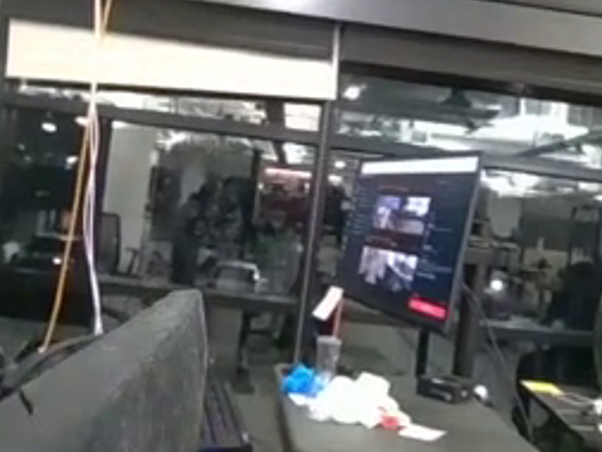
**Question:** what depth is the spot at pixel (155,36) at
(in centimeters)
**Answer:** 361.6 centimeters

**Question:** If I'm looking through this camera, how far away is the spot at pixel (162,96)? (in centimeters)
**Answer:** 366.1 centimeters

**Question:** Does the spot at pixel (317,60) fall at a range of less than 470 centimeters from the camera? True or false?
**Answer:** true

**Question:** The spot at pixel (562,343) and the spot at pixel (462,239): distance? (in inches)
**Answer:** 105.0 inches

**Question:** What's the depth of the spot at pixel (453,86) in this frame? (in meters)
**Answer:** 3.687 meters

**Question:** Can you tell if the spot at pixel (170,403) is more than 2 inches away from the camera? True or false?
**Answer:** true

